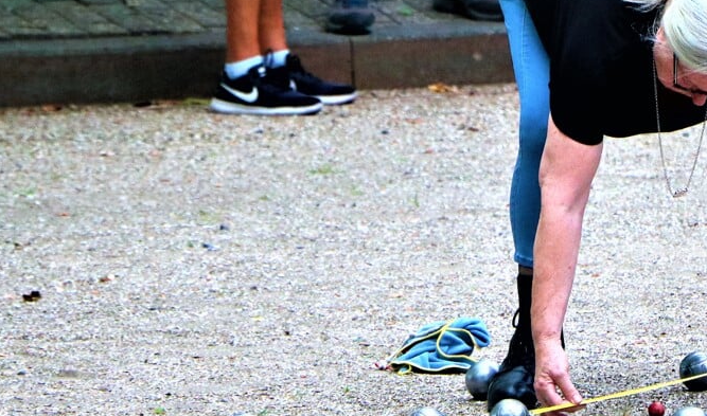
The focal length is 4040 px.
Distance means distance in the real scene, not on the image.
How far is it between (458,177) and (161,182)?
992 millimetres

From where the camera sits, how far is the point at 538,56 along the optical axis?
8.78 metres

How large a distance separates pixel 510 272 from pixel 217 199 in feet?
5.79

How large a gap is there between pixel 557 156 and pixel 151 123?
7.04 metres

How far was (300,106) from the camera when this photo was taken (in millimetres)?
14977

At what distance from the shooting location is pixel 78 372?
967 centimetres

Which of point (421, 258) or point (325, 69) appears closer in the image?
point (421, 258)

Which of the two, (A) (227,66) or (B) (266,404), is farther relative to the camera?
(A) (227,66)

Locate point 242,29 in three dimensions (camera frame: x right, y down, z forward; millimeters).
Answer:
(-408, -657, 14818)

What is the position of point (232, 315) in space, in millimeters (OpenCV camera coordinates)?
(-316, 283, 10570)

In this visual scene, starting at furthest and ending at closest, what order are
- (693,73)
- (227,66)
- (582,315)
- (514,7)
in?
1. (227,66)
2. (582,315)
3. (514,7)
4. (693,73)

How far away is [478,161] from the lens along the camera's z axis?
1385cm

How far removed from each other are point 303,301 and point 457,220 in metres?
1.63

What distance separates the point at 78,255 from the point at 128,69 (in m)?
3.82

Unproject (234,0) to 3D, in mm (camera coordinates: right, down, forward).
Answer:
(-432, -757, 14718)

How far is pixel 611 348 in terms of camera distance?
996 cm

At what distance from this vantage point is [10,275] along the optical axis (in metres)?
11.3

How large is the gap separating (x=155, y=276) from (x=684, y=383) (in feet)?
7.89

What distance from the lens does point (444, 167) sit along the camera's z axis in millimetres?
13638

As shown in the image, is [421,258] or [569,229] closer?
[569,229]

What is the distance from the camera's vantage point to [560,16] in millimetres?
7987

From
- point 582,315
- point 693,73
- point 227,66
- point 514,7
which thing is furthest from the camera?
point 227,66

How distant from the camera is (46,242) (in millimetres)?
11896
